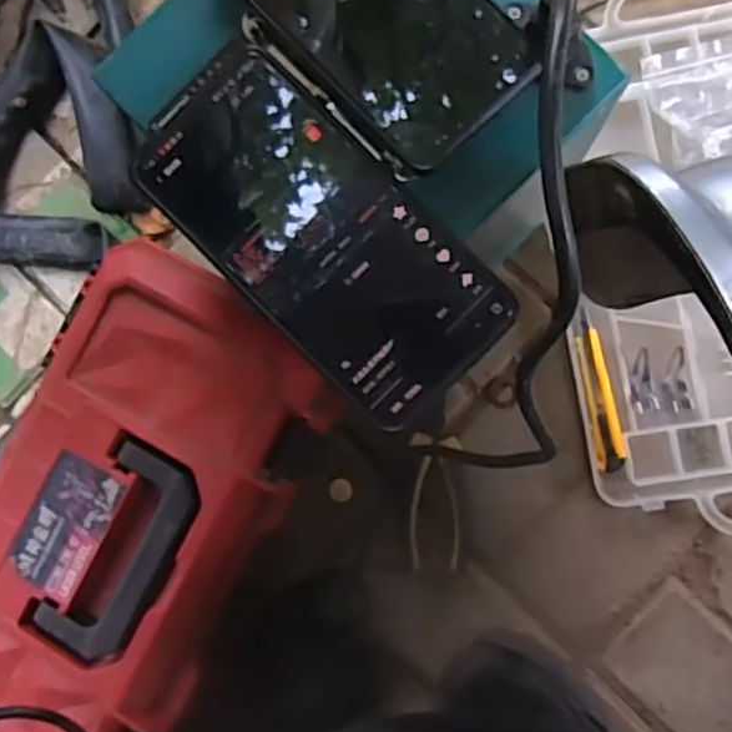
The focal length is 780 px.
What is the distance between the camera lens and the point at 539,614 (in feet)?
2.131

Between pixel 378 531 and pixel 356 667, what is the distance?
0.104m

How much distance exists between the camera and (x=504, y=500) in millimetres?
655

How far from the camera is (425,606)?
25.74 inches

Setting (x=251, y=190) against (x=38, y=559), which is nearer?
(x=251, y=190)

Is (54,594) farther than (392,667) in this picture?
No

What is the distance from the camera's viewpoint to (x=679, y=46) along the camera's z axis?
62.3 centimetres

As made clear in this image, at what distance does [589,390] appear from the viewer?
636 millimetres

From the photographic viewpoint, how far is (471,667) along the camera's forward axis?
62.1cm

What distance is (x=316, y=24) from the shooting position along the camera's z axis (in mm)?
324

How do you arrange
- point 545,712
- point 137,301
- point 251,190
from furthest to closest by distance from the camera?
1. point 545,712
2. point 137,301
3. point 251,190

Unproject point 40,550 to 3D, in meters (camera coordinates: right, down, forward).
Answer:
(-0.210, 0.118, 0.519)

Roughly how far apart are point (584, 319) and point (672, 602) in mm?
234

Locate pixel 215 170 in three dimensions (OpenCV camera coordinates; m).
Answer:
(-0.064, -0.084, 0.327)

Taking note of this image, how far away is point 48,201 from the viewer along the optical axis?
0.705 meters

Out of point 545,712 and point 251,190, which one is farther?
point 545,712

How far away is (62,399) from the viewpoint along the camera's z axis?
1.698ft

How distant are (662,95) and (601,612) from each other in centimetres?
42.1

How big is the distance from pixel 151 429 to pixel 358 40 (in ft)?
0.962

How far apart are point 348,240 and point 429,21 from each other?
0.318ft

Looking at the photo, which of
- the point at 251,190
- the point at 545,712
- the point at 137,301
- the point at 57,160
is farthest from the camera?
the point at 57,160

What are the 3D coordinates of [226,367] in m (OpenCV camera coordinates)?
(-0.090, 0.000, 0.508)

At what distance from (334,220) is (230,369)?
206 millimetres
